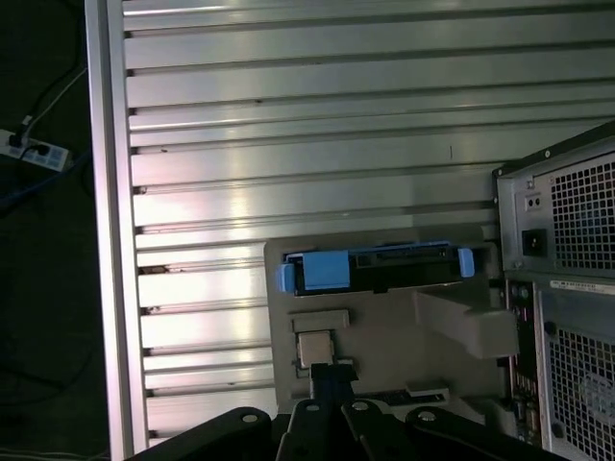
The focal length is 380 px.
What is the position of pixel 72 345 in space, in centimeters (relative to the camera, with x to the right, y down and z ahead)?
(-72.1, 34.2, 117.0)

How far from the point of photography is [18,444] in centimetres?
115.5

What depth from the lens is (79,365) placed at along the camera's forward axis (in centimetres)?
116.8

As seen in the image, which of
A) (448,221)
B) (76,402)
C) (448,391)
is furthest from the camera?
(76,402)

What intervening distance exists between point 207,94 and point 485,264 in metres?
0.33

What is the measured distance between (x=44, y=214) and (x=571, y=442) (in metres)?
1.38

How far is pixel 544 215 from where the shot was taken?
33.1 cm

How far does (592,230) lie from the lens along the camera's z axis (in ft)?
0.91

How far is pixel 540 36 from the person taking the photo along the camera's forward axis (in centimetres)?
39.6

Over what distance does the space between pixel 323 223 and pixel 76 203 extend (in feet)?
3.60

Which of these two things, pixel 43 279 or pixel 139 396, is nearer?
pixel 139 396

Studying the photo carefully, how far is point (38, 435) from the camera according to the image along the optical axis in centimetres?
115.8

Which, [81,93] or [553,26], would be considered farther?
[81,93]

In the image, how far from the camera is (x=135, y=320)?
373mm

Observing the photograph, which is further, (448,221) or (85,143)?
(85,143)

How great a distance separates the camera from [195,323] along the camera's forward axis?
375 millimetres

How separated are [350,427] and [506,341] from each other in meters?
0.17

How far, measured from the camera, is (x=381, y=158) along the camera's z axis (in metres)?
0.39

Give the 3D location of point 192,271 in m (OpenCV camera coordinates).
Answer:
(-0.112, 0.036, 0.378)

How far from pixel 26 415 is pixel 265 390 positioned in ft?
3.94

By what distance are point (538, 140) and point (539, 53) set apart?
9.3 centimetres

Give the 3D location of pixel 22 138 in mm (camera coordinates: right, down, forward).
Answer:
(-892, -304, 1189)

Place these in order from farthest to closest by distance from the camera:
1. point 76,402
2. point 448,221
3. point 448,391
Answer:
point 76,402 → point 448,221 → point 448,391
